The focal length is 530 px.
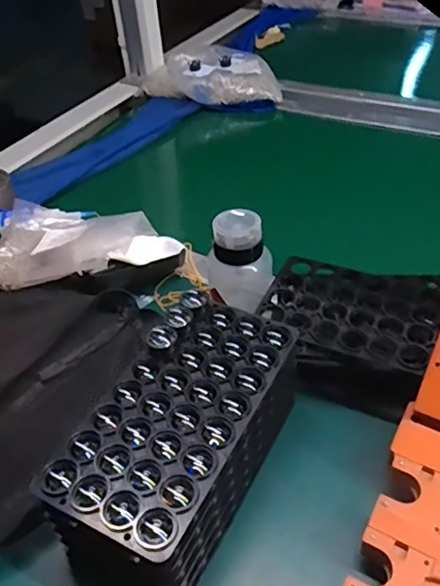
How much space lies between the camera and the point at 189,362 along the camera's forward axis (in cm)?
39.0

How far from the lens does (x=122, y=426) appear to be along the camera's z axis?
0.353 metres

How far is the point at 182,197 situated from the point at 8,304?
58.1 cm

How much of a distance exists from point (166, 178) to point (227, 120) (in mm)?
153

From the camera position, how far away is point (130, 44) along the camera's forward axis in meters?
1.027

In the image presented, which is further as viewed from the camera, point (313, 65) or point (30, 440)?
point (313, 65)

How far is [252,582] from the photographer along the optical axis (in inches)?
14.16

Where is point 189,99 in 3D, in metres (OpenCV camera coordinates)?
(-0.053, -0.334, 0.928)

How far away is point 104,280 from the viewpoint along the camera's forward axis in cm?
55.0

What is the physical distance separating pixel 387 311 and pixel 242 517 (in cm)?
20.4

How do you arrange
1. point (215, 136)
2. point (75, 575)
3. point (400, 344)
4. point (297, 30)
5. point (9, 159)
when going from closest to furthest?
point (75, 575), point (400, 344), point (9, 159), point (215, 136), point (297, 30)

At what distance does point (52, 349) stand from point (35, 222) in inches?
9.16

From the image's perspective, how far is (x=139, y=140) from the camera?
0.831 meters

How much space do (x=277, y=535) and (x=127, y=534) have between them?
130mm

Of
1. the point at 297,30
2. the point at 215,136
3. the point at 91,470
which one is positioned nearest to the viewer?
the point at 91,470

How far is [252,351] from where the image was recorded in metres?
0.396

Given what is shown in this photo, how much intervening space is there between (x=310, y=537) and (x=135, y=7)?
93.2 centimetres

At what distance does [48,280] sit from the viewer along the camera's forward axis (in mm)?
566

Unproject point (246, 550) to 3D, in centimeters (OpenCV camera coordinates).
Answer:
(1.9, 18.2, 37.5)

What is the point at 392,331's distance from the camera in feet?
1.419

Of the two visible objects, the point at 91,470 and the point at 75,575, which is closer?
the point at 91,470

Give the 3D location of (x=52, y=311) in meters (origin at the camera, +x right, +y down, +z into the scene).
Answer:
(-0.160, 0.018, 0.511)

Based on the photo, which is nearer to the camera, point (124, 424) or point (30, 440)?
point (124, 424)
